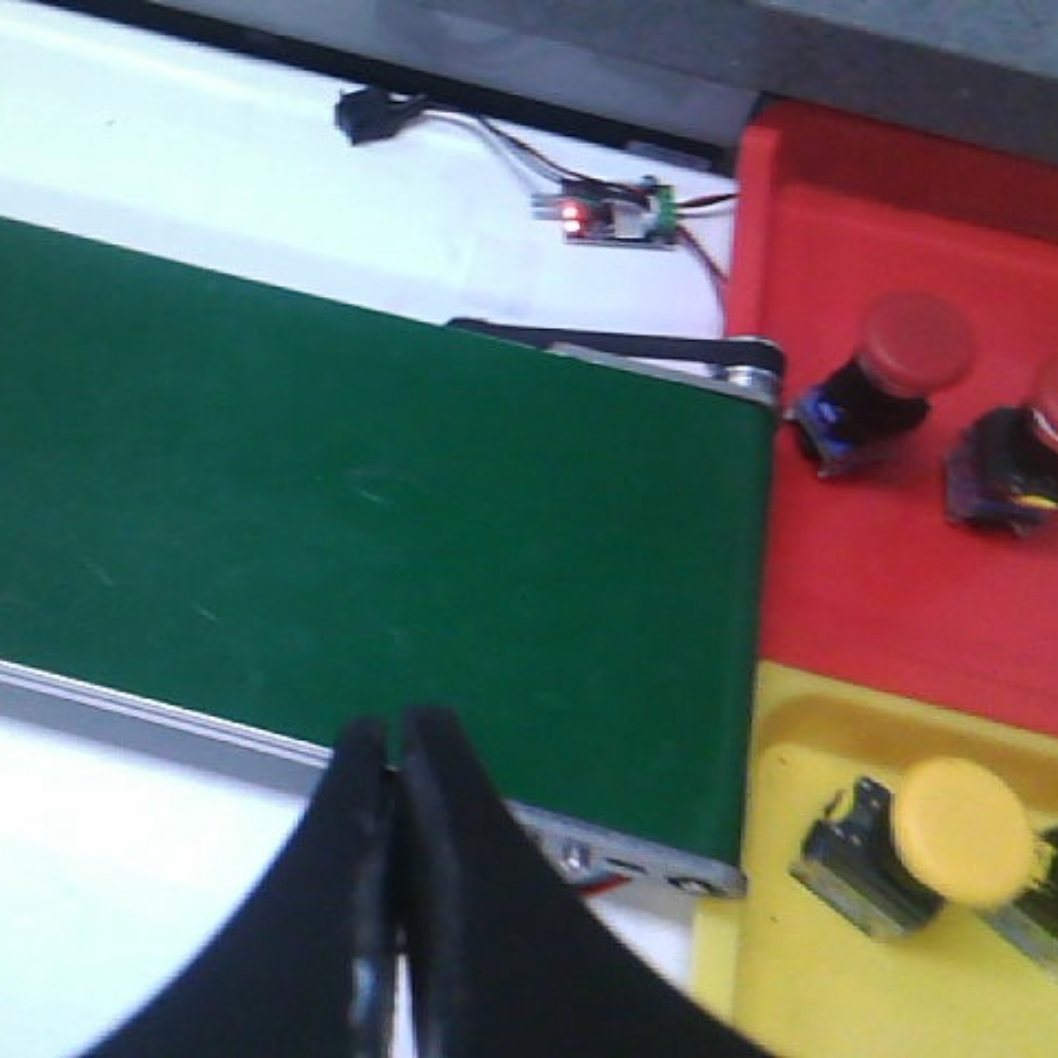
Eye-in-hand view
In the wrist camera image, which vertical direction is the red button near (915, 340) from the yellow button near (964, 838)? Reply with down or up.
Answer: Up
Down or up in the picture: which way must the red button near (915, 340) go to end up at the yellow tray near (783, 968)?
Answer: Down
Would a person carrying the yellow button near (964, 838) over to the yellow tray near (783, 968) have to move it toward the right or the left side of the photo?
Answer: Left
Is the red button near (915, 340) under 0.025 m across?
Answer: Nope
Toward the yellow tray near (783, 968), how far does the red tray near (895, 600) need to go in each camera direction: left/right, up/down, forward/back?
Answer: Left 0.061 m, down 0.111 m, back 0.053 m
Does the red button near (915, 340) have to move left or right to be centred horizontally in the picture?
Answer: Left
